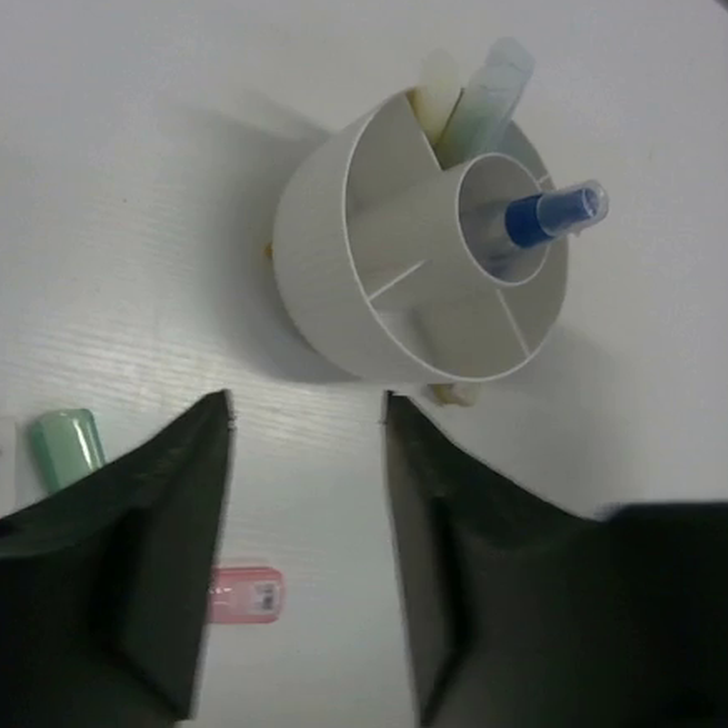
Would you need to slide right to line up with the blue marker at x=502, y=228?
yes
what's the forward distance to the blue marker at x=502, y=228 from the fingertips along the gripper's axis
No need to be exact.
15 centimetres
